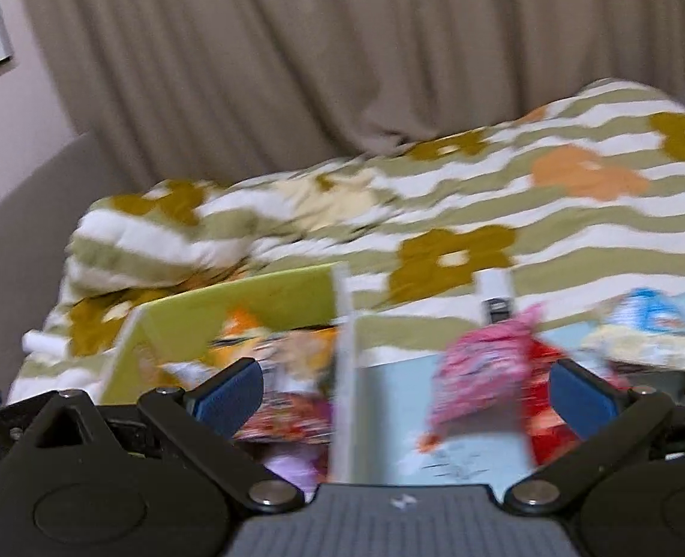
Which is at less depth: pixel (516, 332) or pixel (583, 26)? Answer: Pixel (516, 332)
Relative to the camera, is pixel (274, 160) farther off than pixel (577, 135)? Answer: Yes
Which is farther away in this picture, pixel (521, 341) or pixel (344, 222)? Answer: Pixel (344, 222)
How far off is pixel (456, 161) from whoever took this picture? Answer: 42.7 inches
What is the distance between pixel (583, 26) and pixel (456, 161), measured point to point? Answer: 24.8 inches
